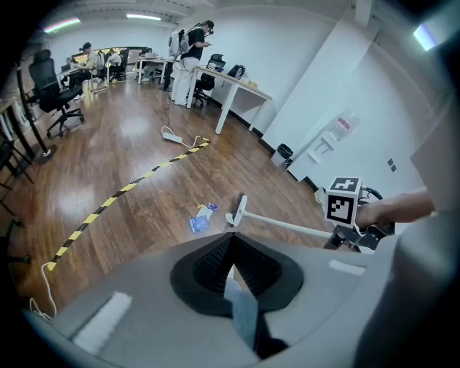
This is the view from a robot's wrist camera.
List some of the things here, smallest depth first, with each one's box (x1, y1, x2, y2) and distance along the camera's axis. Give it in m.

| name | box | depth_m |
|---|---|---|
| white power strip | [162, 133, 183, 143] | 1.005 |
| black trash can | [271, 144, 293, 167] | 1.450 |

